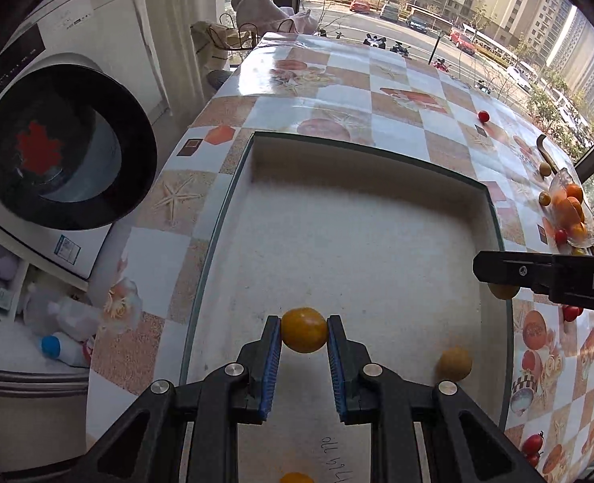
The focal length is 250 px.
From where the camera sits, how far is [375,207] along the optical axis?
18.7 centimetres

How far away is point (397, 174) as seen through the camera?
0.186m

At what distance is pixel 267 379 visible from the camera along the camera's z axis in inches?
2.94

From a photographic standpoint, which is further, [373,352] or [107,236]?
[107,236]

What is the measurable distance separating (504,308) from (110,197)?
73.4 cm

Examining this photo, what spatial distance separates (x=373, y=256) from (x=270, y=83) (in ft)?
0.829

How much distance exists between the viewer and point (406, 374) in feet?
0.434

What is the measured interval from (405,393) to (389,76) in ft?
1.328

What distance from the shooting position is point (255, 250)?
168mm

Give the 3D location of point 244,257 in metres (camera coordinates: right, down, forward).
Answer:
(-0.036, 0.011, 0.166)

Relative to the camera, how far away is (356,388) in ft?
0.226

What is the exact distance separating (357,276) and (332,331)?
66 mm

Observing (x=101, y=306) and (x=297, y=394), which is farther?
(x=101, y=306)

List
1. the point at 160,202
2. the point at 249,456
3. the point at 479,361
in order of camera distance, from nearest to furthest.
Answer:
1. the point at 249,456
2. the point at 479,361
3. the point at 160,202

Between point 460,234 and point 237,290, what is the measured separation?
18.8cm

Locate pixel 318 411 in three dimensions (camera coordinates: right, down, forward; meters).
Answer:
(0.013, 0.102, 0.122)

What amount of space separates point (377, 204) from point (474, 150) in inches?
7.61

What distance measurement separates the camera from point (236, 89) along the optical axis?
0.263 m

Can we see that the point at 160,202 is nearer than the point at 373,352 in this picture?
No

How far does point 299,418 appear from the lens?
0.394ft

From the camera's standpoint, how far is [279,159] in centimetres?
19.3

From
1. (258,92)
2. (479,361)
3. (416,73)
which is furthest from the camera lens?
(416,73)

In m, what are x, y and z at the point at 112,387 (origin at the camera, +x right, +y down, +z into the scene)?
(-0.139, 0.104, 0.120)
